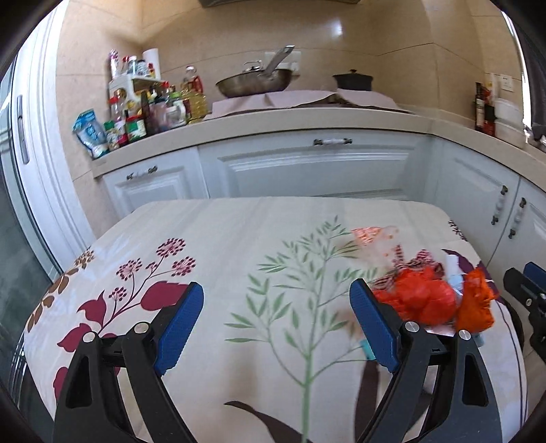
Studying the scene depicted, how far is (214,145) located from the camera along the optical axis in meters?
0.55

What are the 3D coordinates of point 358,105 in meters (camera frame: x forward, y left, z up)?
(0.548, -0.265, 0.397)

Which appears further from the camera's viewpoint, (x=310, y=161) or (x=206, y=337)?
(x=310, y=161)

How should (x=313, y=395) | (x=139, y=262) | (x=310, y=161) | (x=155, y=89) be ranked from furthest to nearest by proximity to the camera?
1. (x=155, y=89)
2. (x=310, y=161)
3. (x=139, y=262)
4. (x=313, y=395)

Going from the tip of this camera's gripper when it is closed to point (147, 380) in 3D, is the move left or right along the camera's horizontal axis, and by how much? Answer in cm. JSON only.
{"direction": "left", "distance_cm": 3.9}

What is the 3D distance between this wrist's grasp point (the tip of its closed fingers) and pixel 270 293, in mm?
106

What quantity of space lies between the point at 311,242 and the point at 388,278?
0.414ft

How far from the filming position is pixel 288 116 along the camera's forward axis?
517 mm

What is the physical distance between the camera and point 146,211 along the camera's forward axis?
48.2cm

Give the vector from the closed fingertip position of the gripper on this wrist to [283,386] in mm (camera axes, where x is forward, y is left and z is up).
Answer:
(8, -7, -97)

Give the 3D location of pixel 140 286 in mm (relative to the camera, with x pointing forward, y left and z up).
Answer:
(251, 198, -84)

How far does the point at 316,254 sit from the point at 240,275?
0.10m

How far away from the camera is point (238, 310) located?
0.21 m

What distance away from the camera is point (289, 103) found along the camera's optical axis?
0.56m

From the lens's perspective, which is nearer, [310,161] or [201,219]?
[201,219]

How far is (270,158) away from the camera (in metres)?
0.60

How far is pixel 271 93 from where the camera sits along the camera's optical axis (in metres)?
0.65

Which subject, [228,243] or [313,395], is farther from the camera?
[228,243]

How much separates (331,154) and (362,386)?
605 millimetres

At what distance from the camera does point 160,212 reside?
1.527ft

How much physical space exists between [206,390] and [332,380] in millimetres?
109

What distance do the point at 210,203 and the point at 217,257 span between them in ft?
0.68

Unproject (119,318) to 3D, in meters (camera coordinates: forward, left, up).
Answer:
(0.199, 0.205, -0.118)

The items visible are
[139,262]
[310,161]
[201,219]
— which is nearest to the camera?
[139,262]

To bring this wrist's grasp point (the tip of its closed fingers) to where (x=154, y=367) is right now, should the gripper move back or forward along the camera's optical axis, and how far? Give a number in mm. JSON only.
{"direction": "back", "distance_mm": 79}

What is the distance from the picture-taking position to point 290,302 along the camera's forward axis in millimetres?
216

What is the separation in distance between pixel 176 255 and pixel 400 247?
0.34 meters
